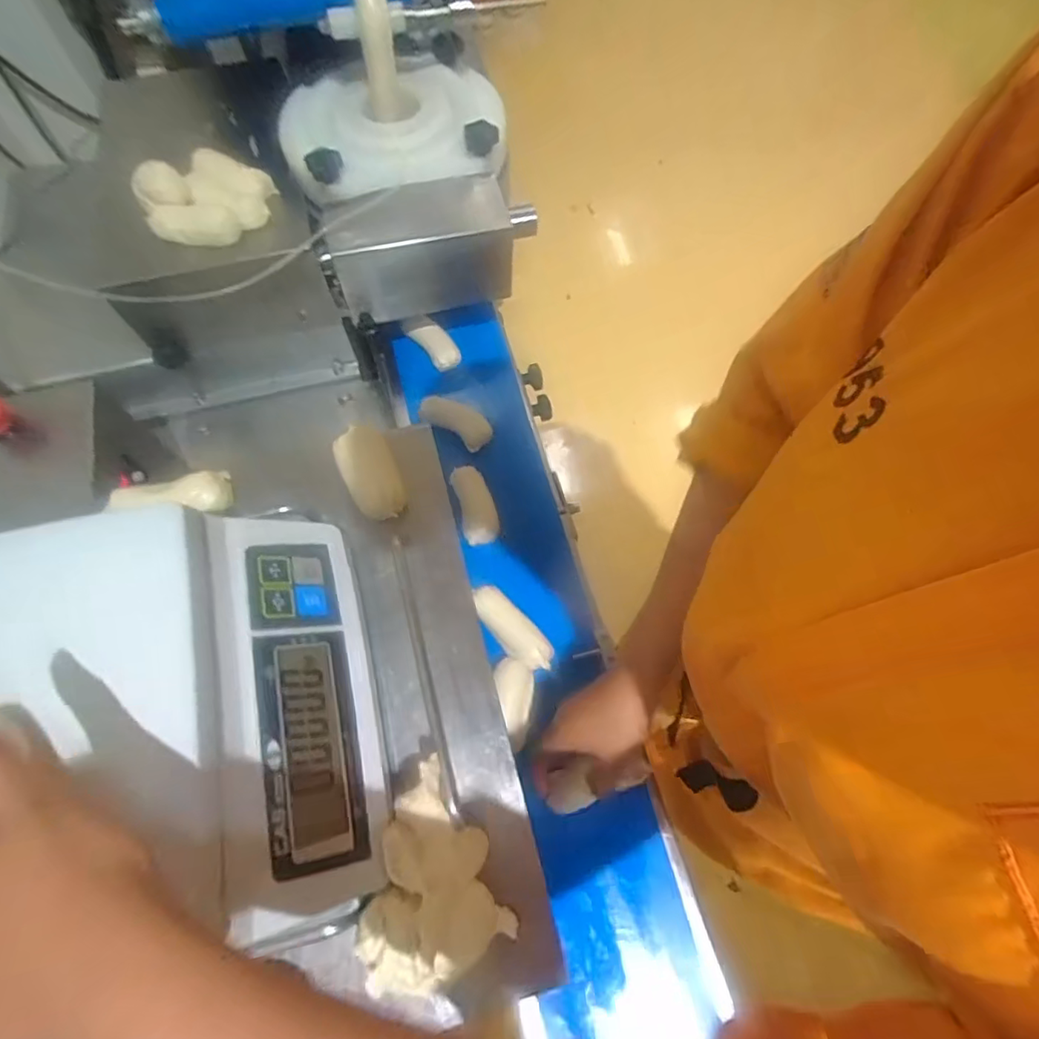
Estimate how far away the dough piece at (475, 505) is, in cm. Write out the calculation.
Edges: (466, 465), (485, 544)
Real size ≈ 9.6 cm
Apparent size = √((485 - 466)² + (544 - 465)²) = 81 px
Focal length ≈ 560 px
Depth = focal length × real size / apparent size = 560 × 9.6 / 81 = 66.4 cm
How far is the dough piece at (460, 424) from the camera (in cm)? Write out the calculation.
Edges: (423, 399), (490, 441)
Real size ≈ 9.8 cm
Apparent size = √((490 - 423)² + (441 - 399)²) = 79 px
Depth = focal length × real size / apparent size = 560 × 9.8 / 79 = 69.5 cm
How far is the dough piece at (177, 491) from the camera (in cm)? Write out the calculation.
Edges: (111, 493), (233, 496)
Real size ≈ 9.6 cm
Apparent size = √((233 - 111)² + (496 - 493)²) = 122 px
Depth = focal length × real size / apparent size = 560 × 9.6 / 122 = 44.1 cm
